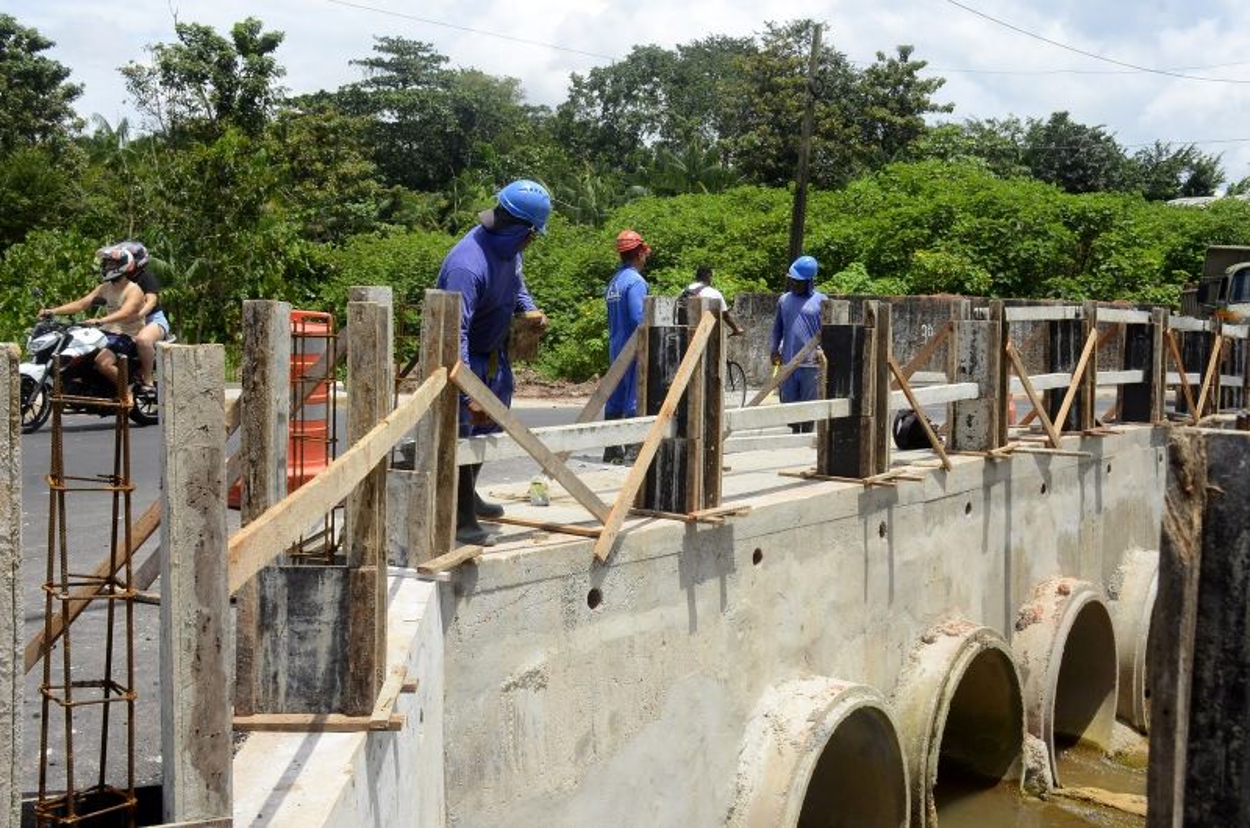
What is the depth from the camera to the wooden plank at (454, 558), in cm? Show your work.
Edge pixels: (418, 573), (483, 547)
Actual size parallel to the image plane ≈ 25.4 cm
Size in the image = √((483 − 418)² + (573 − 547)²) = 70 px
Focal length ≈ 1320 px
Depth = focal length × actual size ÷ size in the image = 1320 × 25.4 ÷ 70 = 479.0 cm
